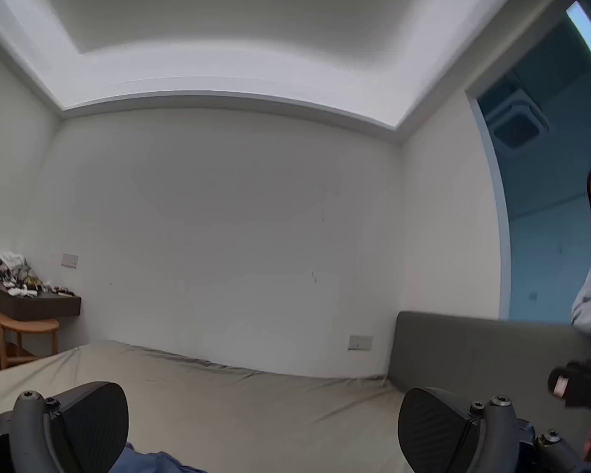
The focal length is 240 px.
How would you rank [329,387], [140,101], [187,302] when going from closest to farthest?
[329,387], [187,302], [140,101]

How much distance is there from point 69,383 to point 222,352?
3.034 feet

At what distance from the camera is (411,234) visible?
1654 mm

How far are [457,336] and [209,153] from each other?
6.205ft

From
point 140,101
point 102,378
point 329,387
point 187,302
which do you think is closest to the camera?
point 102,378

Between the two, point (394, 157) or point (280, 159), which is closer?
point (280, 159)

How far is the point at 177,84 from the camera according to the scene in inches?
64.61

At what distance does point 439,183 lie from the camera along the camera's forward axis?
1408 mm

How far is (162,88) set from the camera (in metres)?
1.61

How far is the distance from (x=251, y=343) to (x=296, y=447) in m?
0.83

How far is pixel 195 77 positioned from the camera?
1.68m

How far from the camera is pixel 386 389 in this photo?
1218mm

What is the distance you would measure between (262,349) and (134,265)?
1013 millimetres

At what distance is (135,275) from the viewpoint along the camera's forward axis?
131.9cm

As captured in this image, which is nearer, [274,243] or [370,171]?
[274,243]

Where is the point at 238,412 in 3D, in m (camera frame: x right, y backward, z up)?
(-0.212, -0.761, -0.702)

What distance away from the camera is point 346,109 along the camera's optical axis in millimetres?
1820

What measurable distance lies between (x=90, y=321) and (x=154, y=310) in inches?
21.68

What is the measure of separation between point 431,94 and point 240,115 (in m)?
1.41

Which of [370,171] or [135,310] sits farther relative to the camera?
[370,171]

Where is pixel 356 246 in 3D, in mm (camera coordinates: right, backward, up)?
(420, -1629, -61)

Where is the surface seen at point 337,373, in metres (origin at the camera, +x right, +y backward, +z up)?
(0.303, -1.413, -0.899)

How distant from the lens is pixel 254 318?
1401 mm
